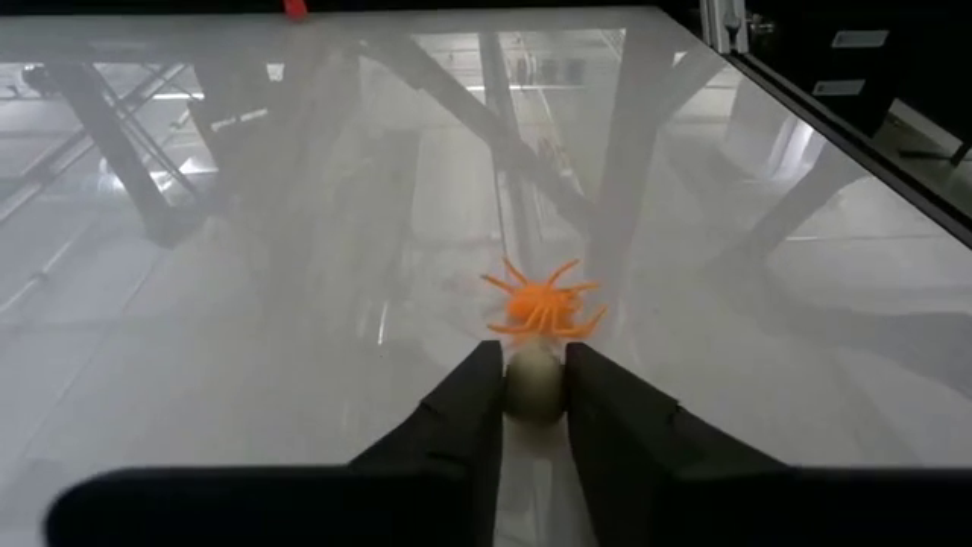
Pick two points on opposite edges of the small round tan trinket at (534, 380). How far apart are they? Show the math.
Physical size ≈ 2.0 cm
Edges: (534, 341), (534, 424)
Size in pixels = 424 - 341 = 83 px
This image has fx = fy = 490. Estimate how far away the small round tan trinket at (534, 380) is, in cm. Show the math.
Distance = focal length · physical size / size in pixels = 490 · 2.0 / 83 = 11.8 cm
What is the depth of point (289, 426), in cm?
11.0
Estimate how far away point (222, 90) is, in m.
0.25
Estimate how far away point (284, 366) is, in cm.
12.2
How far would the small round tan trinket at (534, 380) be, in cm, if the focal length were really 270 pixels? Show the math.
Distance = focal length · physical size / size in pixels = 270 · 2.0 / 83 = 6.5 cm
